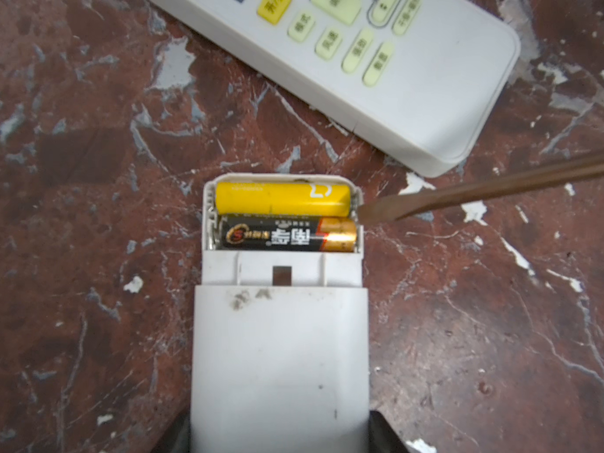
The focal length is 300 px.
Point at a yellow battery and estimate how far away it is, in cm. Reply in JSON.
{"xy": [238, 198], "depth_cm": 9.3}
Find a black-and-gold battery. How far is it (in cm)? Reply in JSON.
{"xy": [247, 232], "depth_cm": 9.1}
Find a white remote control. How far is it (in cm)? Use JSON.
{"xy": [402, 68], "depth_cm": 9.8}
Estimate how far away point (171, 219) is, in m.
0.11
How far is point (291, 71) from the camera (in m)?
0.10
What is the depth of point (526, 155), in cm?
11.6
